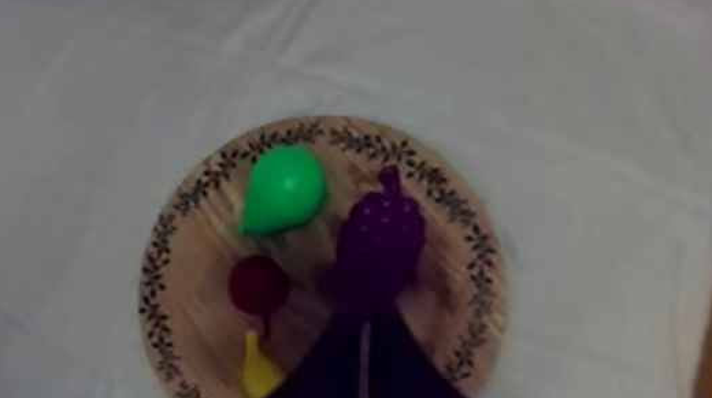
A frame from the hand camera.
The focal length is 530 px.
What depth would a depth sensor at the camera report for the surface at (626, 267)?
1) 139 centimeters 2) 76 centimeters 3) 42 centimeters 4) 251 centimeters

3

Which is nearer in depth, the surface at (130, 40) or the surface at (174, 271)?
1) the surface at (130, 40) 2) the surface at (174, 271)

2

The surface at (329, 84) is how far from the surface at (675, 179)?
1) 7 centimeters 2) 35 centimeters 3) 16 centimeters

2

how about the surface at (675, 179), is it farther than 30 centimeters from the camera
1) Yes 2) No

1

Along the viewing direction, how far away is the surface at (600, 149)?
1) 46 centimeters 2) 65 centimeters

1

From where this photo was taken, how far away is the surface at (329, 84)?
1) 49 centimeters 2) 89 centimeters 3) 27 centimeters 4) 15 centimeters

1

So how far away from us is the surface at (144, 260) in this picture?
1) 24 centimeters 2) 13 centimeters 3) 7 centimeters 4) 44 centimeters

4

